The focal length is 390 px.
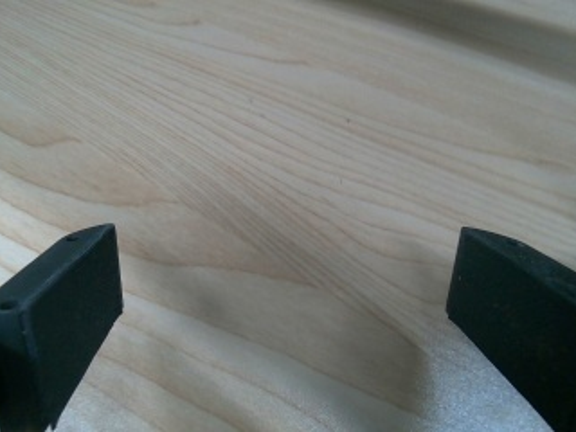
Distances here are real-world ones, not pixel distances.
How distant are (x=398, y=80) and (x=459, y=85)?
0.027 m

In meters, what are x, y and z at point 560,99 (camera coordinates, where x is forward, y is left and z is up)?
(0.183, -0.119, 0.051)

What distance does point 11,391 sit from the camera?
5.8 centimetres

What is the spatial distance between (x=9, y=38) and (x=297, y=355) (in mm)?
224

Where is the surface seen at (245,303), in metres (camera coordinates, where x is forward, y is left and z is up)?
(0.149, 0.016, -0.033)

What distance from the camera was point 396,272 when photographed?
15.4 cm

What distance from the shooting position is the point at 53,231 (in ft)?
0.515

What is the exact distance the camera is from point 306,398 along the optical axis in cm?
13.7

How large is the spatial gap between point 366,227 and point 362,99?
63 mm

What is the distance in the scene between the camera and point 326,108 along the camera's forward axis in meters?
0.183

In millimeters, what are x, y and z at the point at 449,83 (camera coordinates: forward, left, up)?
(187, -73, 61)

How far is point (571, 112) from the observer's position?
0.592ft

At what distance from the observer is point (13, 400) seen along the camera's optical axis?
5.8 cm

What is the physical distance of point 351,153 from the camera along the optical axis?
0.571 feet

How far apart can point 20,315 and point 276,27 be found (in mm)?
188

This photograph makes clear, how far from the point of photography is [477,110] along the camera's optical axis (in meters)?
0.182

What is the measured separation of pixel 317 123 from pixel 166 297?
101 mm
